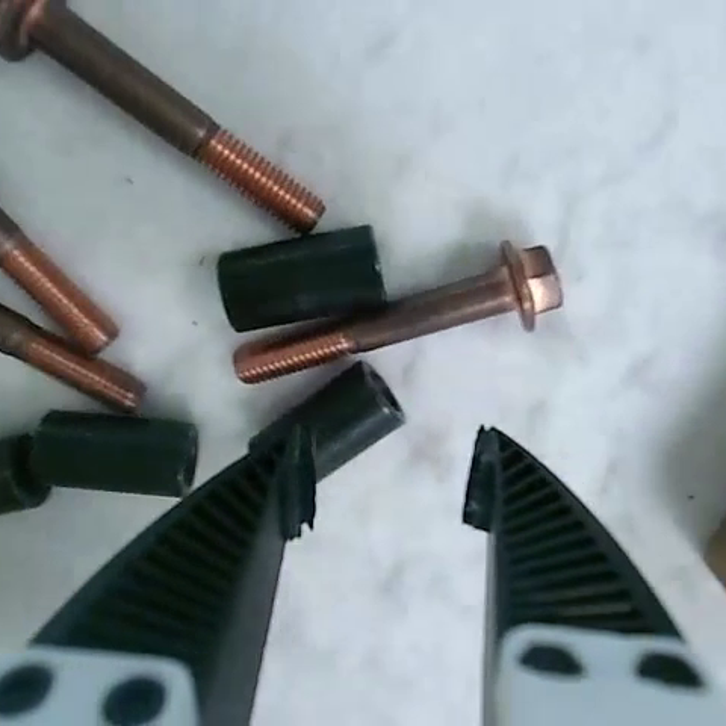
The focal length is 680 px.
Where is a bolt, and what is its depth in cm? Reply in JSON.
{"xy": [403, 312], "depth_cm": 14.0}
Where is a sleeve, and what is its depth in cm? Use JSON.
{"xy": [301, 277], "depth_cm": 13.3}
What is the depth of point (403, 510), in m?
0.166
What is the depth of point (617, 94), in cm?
13.3
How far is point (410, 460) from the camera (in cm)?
16.2
